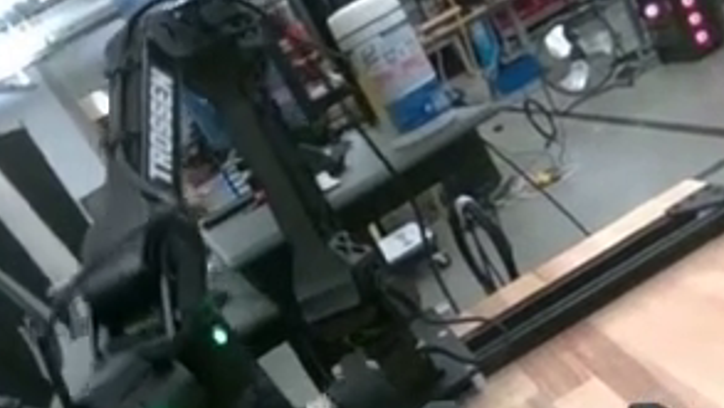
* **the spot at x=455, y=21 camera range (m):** 4.880
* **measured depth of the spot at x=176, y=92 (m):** 0.619
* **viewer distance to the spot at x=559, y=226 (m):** 3.303
